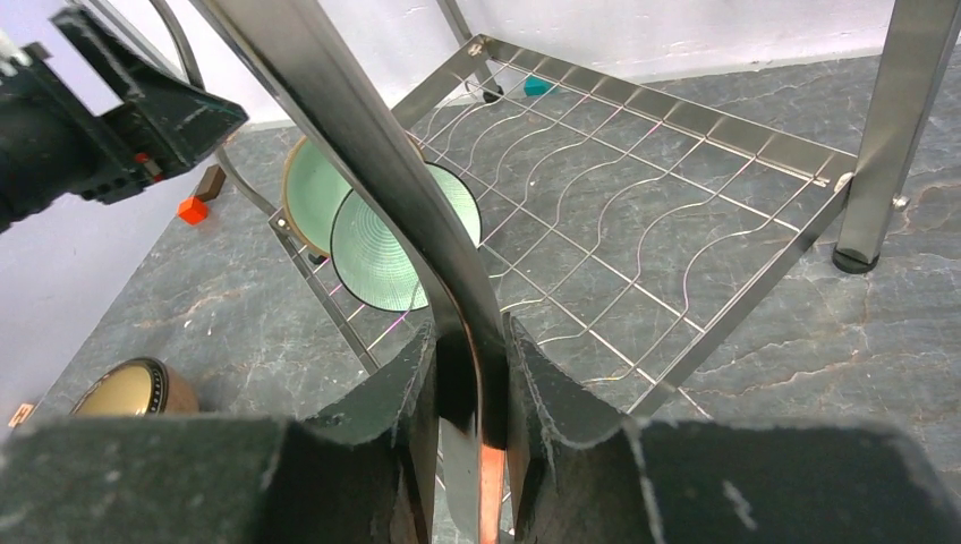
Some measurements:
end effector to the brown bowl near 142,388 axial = 4.1 in
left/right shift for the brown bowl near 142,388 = 11.2 in to the left
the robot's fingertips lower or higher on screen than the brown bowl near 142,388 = higher
